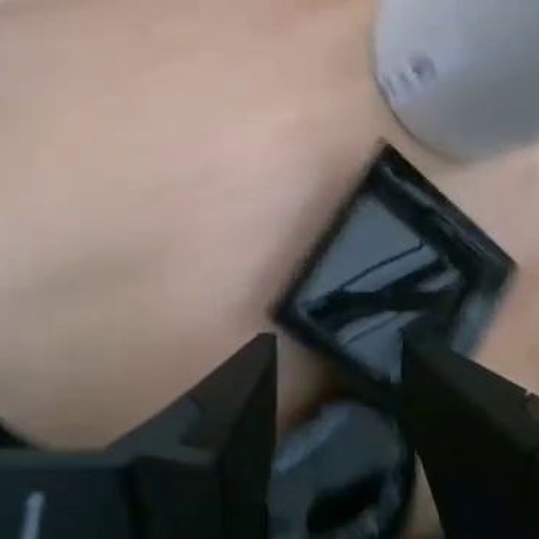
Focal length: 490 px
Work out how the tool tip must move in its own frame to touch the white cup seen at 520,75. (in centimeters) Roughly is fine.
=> Right 4 centimeters, up 6 centimeters and forward 3 centimeters
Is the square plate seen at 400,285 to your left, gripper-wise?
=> No
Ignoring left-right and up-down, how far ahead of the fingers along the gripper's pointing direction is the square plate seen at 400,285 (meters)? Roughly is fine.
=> ~0.04 meters
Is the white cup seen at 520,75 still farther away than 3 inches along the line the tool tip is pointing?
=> No
